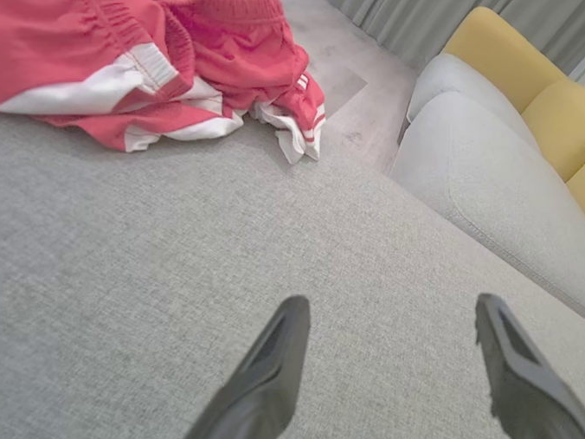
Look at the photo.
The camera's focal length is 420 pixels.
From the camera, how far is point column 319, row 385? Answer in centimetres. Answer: Depth: 19.2 cm.
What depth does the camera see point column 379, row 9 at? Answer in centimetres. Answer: It's roughly 344.1 cm from the lens.
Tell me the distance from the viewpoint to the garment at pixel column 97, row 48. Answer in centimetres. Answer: About 24.9 cm.
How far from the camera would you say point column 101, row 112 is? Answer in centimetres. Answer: 24.8 cm, roughly.
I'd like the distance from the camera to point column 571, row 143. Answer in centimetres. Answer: Roughly 160.9 cm.
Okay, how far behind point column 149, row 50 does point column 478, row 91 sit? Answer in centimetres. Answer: by 147.4 cm
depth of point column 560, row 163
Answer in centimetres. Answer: I'd say 158.4 cm.
